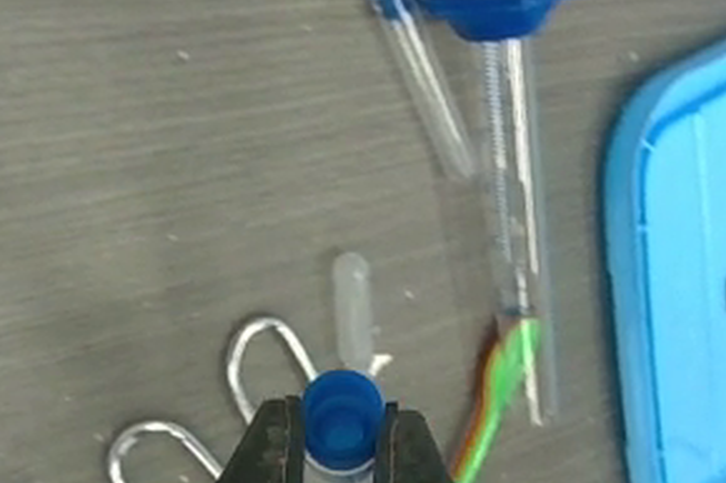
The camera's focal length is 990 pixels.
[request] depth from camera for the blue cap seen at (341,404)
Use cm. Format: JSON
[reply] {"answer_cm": 13.6}
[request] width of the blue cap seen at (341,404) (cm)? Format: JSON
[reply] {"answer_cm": 1.1}
